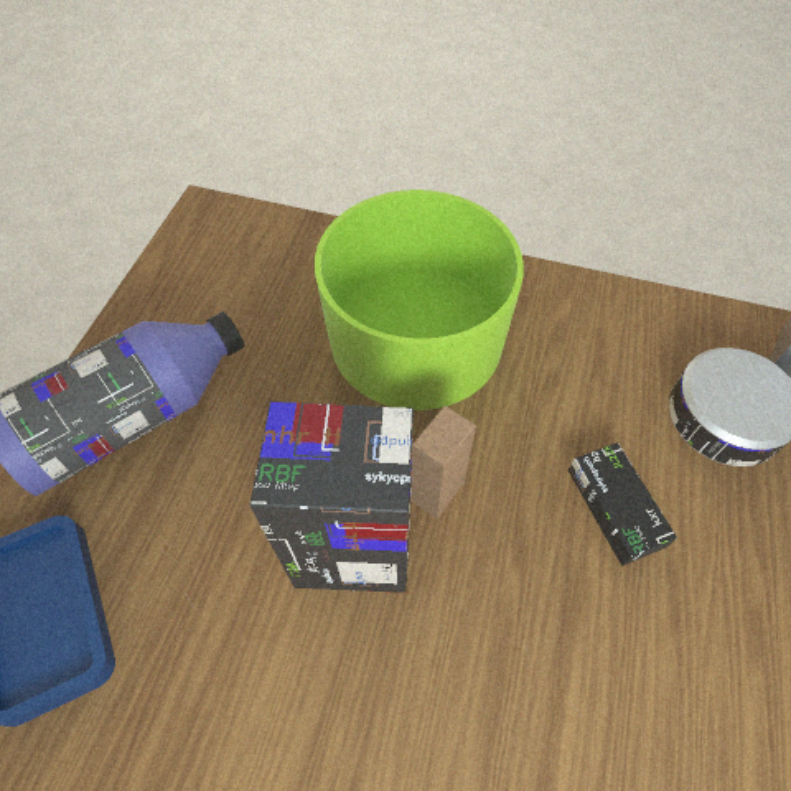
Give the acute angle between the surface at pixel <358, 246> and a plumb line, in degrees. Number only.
2
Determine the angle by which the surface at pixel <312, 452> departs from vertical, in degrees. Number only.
90
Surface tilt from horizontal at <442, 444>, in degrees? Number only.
0
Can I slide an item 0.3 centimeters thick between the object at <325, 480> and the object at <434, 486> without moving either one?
Yes
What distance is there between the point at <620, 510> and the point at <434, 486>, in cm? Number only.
12.5
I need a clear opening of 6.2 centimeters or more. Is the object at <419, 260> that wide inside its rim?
Yes
